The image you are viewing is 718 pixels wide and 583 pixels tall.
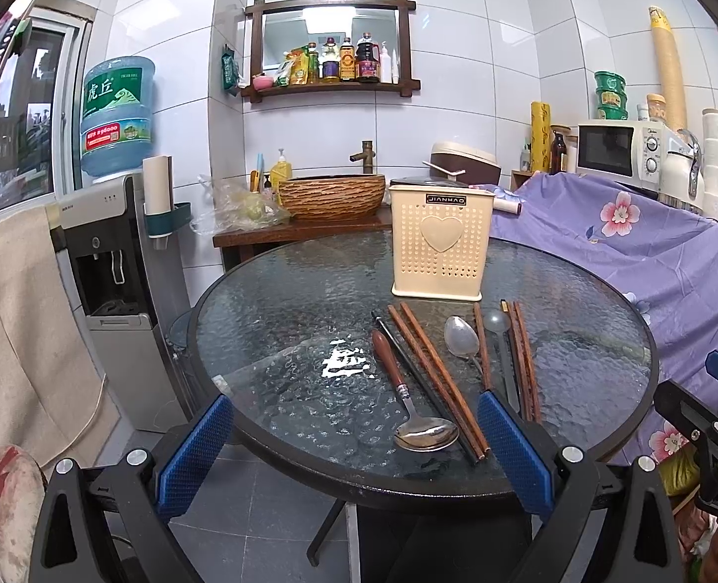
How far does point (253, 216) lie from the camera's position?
956 mm

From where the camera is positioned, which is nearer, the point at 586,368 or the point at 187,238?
the point at 586,368

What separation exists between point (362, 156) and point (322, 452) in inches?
46.23

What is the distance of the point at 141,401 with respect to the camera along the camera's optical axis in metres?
0.857

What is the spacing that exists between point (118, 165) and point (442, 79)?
53.13 inches

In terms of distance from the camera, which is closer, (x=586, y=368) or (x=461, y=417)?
(x=461, y=417)

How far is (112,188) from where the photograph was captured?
583 millimetres

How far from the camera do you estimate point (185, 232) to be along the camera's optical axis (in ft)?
3.052

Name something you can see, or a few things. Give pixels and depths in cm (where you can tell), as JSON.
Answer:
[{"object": "round glass counter", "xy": [278, 329]}, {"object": "upright cream utensil holder", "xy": [439, 242], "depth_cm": 39.6}, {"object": "wooden-handled metal spoon", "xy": [403, 395], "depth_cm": 24.3}]

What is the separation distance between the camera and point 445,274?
0.415m

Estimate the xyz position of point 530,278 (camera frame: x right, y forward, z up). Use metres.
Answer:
(0.321, 0.506, 0.027)

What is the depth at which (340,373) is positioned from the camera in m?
0.287

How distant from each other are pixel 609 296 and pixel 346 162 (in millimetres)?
1148

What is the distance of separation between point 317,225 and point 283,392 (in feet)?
2.428

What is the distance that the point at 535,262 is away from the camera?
0.597 meters

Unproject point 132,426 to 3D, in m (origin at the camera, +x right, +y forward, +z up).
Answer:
(-0.941, 0.906, -0.546)

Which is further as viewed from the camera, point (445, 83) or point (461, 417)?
point (445, 83)

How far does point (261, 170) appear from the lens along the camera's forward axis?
1.212 m
